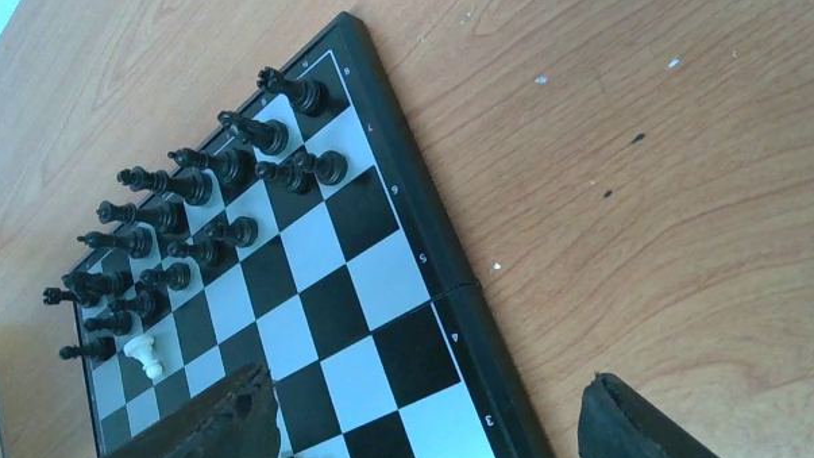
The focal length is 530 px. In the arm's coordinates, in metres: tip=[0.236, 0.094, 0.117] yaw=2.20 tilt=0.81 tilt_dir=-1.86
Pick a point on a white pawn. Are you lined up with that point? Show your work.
White pawn: at (139, 349)
Going straight down, the gripper lands at: (602, 336)
Error right in the picture ≈ -0.244 m
Error up in the picture ≈ -0.018 m
Picture right, in the arm's axes = (cos(yaw), sin(yaw)) = (cos(2.20), sin(2.20)) = (-0.589, 0.808)
Picture up, in the arm's axes = (-sin(yaw), cos(yaw)) = (-0.808, -0.589)
Move = error right · picture right + error up · picture up = -0.244 · (-0.589, 0.808) + (-0.018) · (-0.808, -0.589) = (0.158, -0.187) m
New position = tip + move = (0.236, 0.094) + (0.158, -0.187) = (0.394, -0.093) m
Distance to move = √(0.158² + (-0.187)²) = 0.245 m
Lined up (within 0.02 m)? 0.245 ≥ 0.02, so no
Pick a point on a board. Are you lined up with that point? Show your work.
Board: at (353, 296)
Going straight down, the gripper lands at: (602, 336)
Error right in the picture ≈ -0.099 m
Error up in the picture ≈ 0.013 m
Picture right, in the arm's axes = (cos(yaw), sin(yaw)) = (cos(2.20), sin(2.20)) = (-0.589, 0.808)
Picture up, in the arm's axes = (-sin(yaw), cos(yaw)) = (-0.808, -0.589)
Move = error right · picture right + error up · picture up = -0.099 · (-0.589, 0.808) + 0.013 · (-0.808, -0.589) = (0.048, -0.088) m
New position = tip + move = (0.236, 0.094) + (0.048, -0.088) = (0.284, 0.006) m
Distance to move = √(0.048² + (-0.088)²) = 0.100 m
Lined up (within 0.02 m)? 0.100 ≥ 0.02, so no
